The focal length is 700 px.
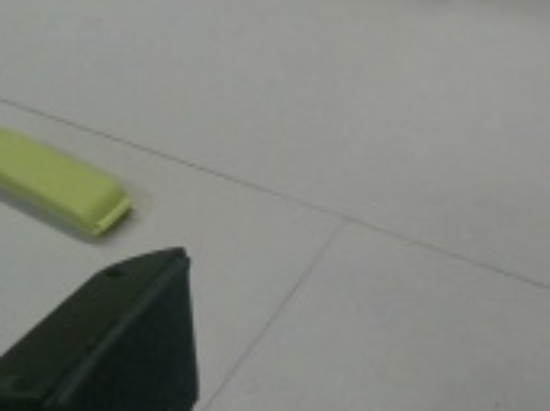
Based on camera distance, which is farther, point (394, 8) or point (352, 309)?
point (394, 8)

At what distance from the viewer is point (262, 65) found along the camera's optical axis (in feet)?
0.742

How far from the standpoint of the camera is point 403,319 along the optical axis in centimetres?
15.0

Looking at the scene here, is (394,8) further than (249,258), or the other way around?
(394,8)

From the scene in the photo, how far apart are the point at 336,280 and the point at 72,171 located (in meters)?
0.081

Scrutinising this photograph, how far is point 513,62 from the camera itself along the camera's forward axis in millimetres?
198

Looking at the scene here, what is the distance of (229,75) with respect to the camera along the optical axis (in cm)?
22.7

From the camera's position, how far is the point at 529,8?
214mm

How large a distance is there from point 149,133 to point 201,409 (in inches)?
3.78

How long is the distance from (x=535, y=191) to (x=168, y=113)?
112 mm

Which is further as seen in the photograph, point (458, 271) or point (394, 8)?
point (394, 8)

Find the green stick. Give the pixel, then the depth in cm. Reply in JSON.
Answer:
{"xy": [46, 181], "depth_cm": 19.9}

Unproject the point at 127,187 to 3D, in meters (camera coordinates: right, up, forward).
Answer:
(-0.039, 0.004, 0.203)

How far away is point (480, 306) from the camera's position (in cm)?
14.7

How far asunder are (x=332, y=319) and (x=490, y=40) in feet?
0.349

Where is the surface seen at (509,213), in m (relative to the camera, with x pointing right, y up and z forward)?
(0.056, -0.002, 0.162)

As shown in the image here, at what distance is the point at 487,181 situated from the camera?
0.171 meters

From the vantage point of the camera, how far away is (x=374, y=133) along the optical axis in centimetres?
19.2
